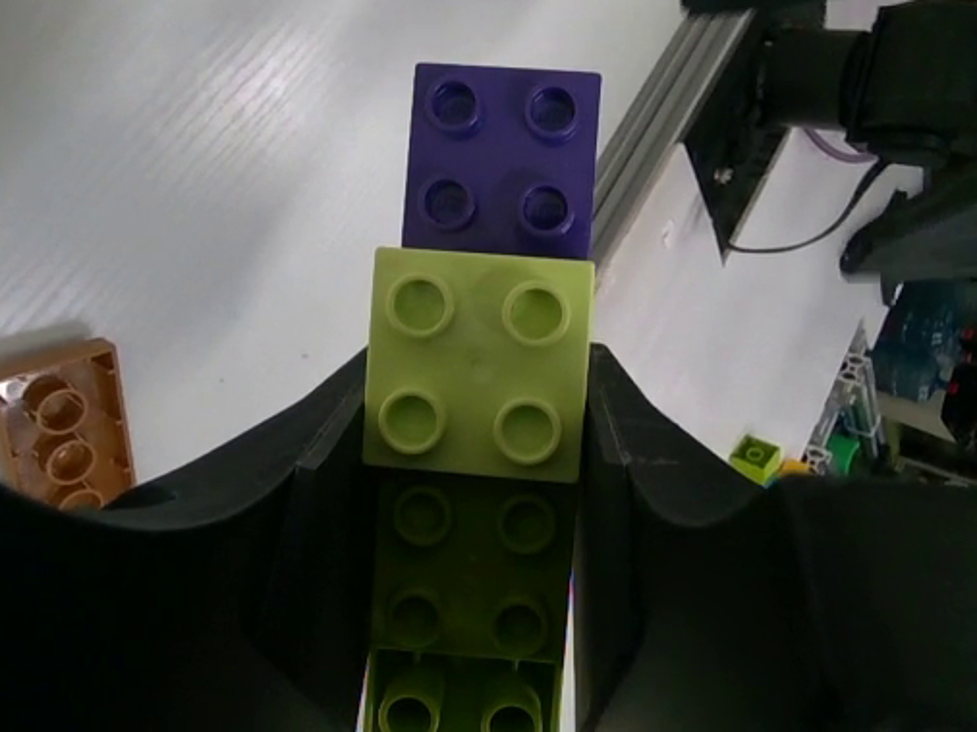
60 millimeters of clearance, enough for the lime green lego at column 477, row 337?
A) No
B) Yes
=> B) Yes
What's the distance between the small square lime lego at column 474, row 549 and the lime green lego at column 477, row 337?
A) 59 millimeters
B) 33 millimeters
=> B) 33 millimeters
